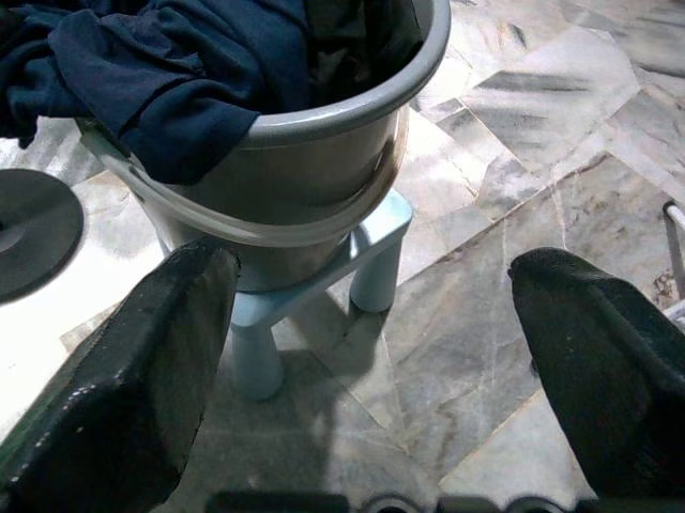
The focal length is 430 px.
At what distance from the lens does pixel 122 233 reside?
82.2 cm

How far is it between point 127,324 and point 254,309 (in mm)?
435

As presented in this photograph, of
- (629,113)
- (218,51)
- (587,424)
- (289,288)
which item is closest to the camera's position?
(587,424)

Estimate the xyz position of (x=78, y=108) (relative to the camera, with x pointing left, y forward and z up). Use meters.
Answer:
(0.135, 0.222, 0.074)

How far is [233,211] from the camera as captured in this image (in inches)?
11.56

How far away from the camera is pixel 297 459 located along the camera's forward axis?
2.199 feet

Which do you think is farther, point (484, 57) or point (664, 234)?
point (484, 57)

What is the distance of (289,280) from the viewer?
48.2 cm

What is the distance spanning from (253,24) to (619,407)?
0.864 feet

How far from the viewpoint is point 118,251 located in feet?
2.639

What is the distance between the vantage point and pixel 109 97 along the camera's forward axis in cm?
21.2

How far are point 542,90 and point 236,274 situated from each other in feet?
4.228

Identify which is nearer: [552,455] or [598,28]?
[552,455]

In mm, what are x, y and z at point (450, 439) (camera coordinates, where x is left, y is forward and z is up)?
(-175, 707, -304)

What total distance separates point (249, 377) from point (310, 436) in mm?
145

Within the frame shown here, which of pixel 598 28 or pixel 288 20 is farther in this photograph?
pixel 598 28

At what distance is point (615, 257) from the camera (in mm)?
930

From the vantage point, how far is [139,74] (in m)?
0.217

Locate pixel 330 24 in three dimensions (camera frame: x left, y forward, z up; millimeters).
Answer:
(8, 282, 149)

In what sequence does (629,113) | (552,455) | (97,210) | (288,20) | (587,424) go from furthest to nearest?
(629,113), (97,210), (552,455), (288,20), (587,424)

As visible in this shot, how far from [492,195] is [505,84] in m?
0.390

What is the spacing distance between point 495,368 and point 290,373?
1.187 feet

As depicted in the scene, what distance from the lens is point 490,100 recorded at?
3.700 feet
